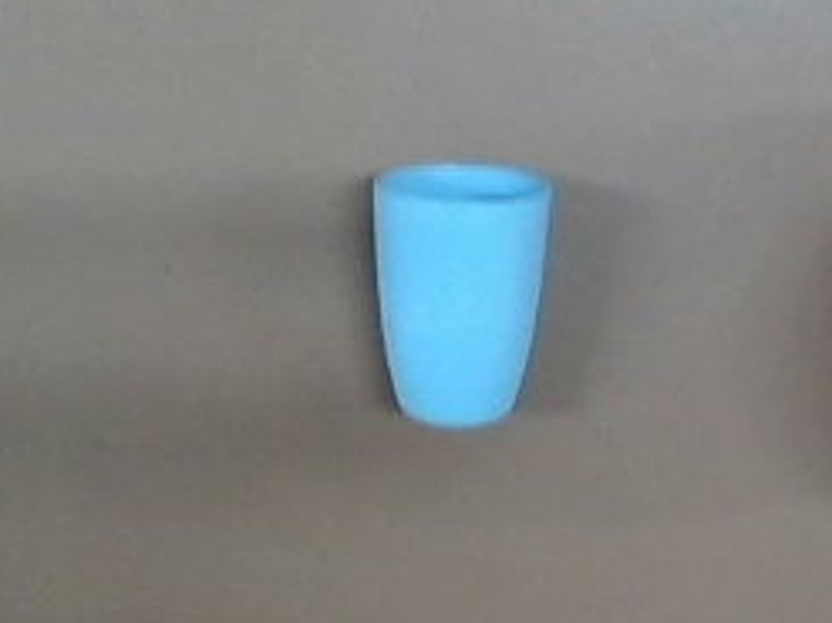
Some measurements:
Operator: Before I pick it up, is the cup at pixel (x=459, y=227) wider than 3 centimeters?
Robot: yep
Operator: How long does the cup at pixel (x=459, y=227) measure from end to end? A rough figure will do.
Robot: 12 centimeters
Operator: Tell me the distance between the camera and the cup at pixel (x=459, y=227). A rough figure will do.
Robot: 55 centimeters
